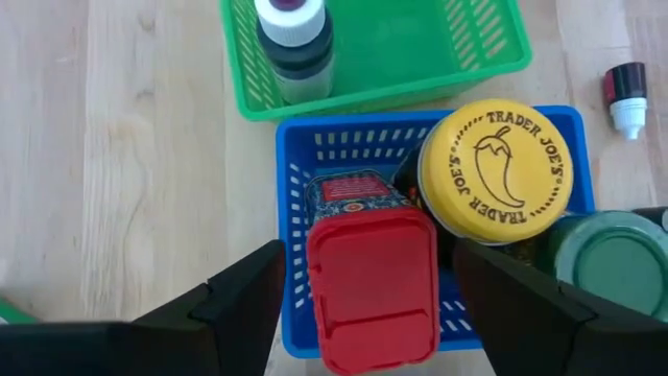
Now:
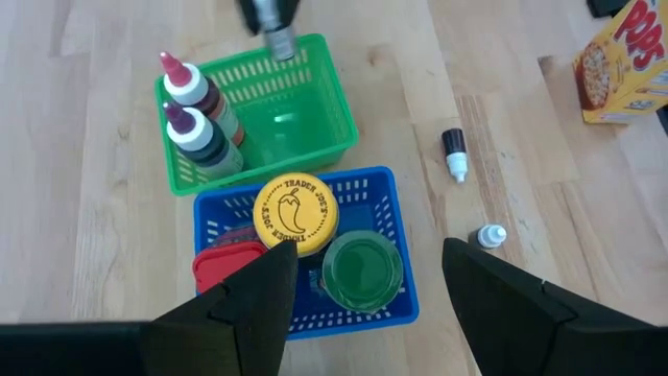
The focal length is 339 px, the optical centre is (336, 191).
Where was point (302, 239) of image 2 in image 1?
[520, 219]
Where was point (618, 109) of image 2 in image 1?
out of view
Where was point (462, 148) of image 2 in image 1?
[643, 92]
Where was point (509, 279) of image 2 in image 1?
on the gripper
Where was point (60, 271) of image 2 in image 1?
[61, 212]
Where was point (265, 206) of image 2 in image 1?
[454, 153]
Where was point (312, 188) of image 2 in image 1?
[534, 129]
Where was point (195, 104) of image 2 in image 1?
out of view
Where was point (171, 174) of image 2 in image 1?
[239, 87]
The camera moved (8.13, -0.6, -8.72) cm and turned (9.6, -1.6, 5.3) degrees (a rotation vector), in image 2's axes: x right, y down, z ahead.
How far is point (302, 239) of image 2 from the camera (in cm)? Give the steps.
Same point in image 1: (520, 219)
Lens distortion: small
Corrected for the turn = (520, 219) rotated by (-9.6, 1.6, -5.3) degrees = (542, 260)
Disparity in x = 542 - 302 = 240 px
Pixels from centre = 542 - 336 = 206 px
Depth = (focal length * move right - pixels from centre * move ahead) / disparity = (339 * 8.13 - 206 * (-8.72)) / 240 = (2756.07 - (-1796.32)) / 240 = 4552.39 / 240 = 19.0 cm
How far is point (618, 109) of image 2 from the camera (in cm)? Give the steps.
Same point in image 1: out of view, so can't triangulate
Depth: about 29.0 cm
